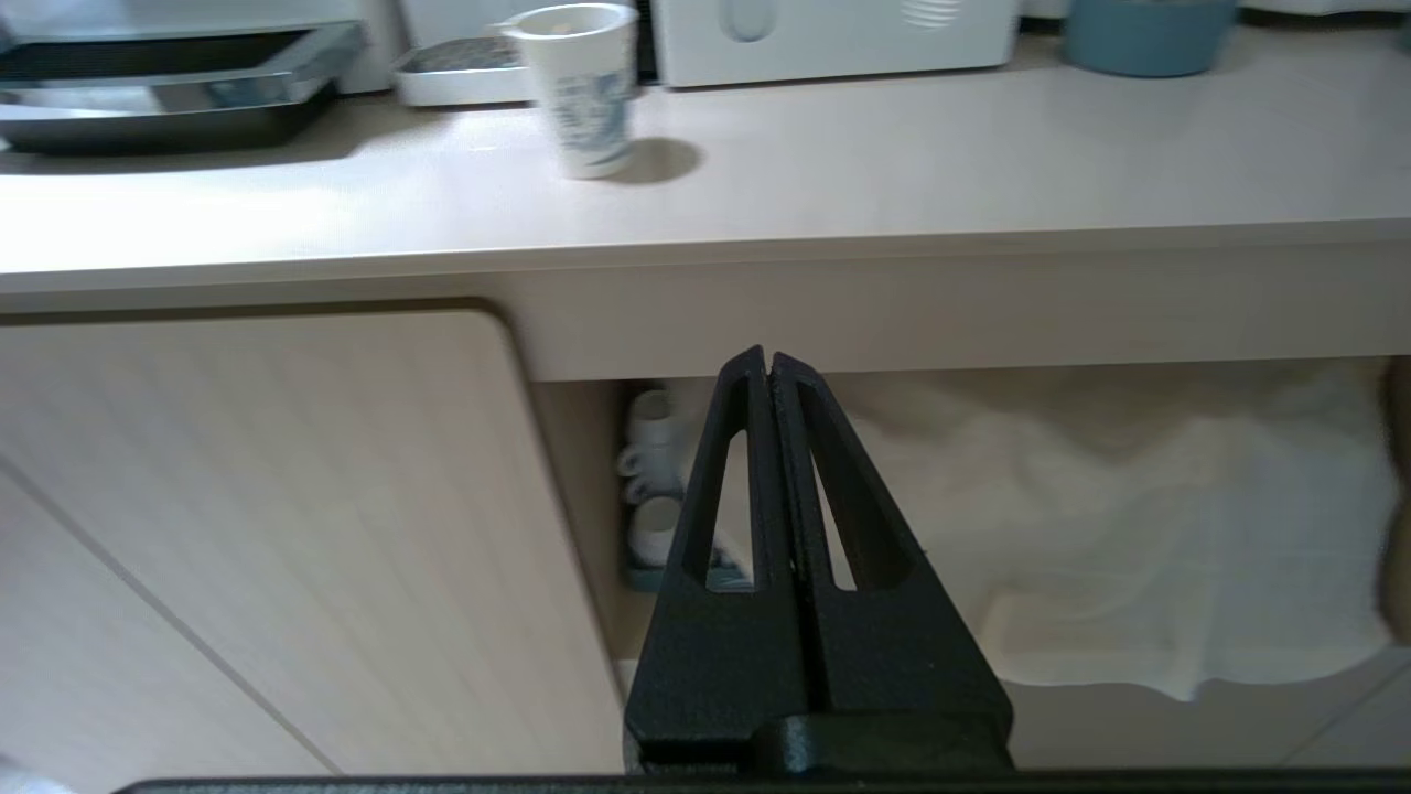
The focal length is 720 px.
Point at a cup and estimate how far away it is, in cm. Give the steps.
Location: (658, 514)
Opposite edges: (643, 563), (661, 496)
Size in pixels = √((661 - 643)² + (563 - 496)²) = 69 px
Physical size ≈ 7.7 cm
Depth = focal length · physical size / size in pixels = 720 · 7.7 / 69 = 80.3 cm
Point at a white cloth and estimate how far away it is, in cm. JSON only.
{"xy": [1149, 503], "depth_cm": 67.6}
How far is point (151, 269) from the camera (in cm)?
41.9
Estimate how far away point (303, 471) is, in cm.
52.7
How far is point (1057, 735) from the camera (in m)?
0.844
